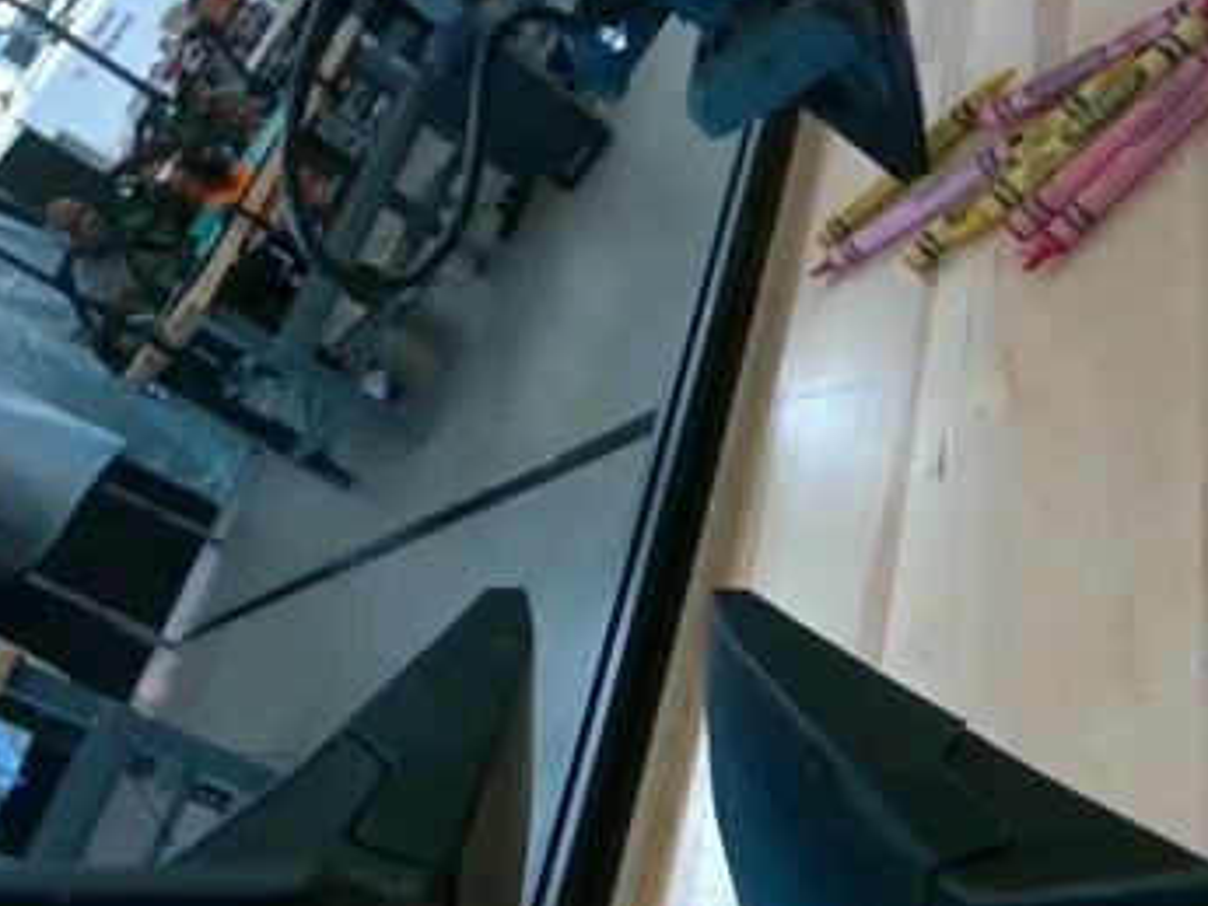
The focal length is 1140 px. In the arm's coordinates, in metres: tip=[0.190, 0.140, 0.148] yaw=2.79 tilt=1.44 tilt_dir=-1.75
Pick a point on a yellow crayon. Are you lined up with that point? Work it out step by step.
Yellow crayon: at (1122, 85)
Where the gripper would land, going straight down: below the image
Error right in the image ≈ 0.088 m
Error up in the image ≈ 0.270 m
Image right, in the arm's axes = (cos(yaw), sin(yaw)) = (cos(2.79), sin(2.79)) = (-0.939, 0.344)
Image up, in the arm's axes = (-sin(yaw), cos(yaw)) = (-0.344, -0.939)
Move = error right × image right + error up × image up = 0.088 × (-0.939, 0.344) + 0.270 × (-0.344, -0.939) = (-0.176, -0.223) m
New position = tip + move = (0.190, 0.140) + (-0.176, -0.223) = (0.014, -0.083) m
Distance to move = √((-0.176)² + (-0.223)²) = 0.284 m
Lined up (within 0.02 m)? 0.284 ≥ 0.02, so no
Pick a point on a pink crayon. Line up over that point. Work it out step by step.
Pink crayon: at (1027, 218)
Where the gripper would land, going straight down: below the image
Error right in the image ≈ 0.043 m
Error up in the image ≈ 0.254 m
Image right, in the arm's axes = (cos(yaw), sin(yaw)) = (cos(2.79), sin(2.79)) = (-0.939, 0.344)
Image up, in the arm's axes = (-sin(yaw), cos(yaw)) = (-0.344, -0.939)
Move = error right × image right + error up × image up = 0.043 × (-0.939, 0.344) + 0.254 × (-0.344, -0.939) = (-0.128, -0.224) m
New position = tip + move = (0.190, 0.140) + (-0.128, -0.224) = (0.062, -0.084) m
Distance to move = √((-0.128)² + (-0.224)²) = 0.258 m
Lined up to begin with (within 0.02 m)? 0.258 ≥ 0.02, so no
